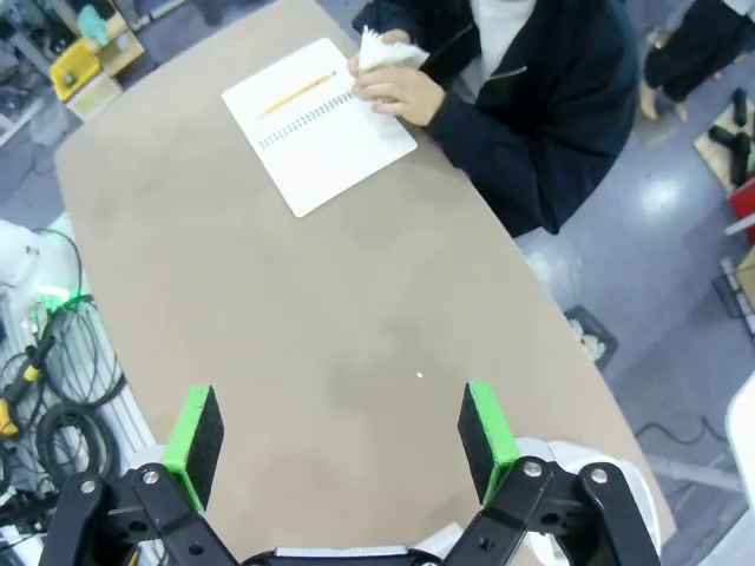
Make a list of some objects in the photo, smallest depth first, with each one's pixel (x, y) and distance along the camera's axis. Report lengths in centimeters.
open spiral notebook: [301, 116], 63.2 cm
black plastic tray: [591, 326], 140.7 cm
white plastic container: [100, 90], 153.3 cm
yellow plastic bin: [78, 79], 154.9 cm

